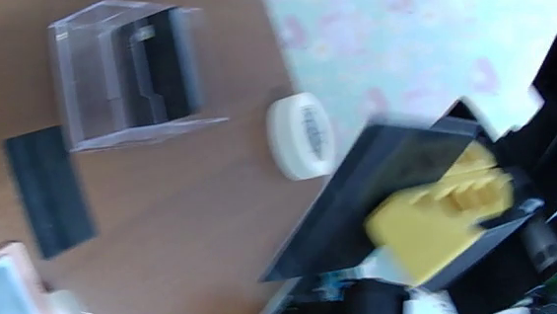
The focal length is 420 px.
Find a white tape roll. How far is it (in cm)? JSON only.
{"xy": [304, 133], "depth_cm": 53.7}
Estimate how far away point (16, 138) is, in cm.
24.7
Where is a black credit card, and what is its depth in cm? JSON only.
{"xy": [328, 215], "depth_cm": 12.2}
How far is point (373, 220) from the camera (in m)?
0.13
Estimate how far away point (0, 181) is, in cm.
23.2
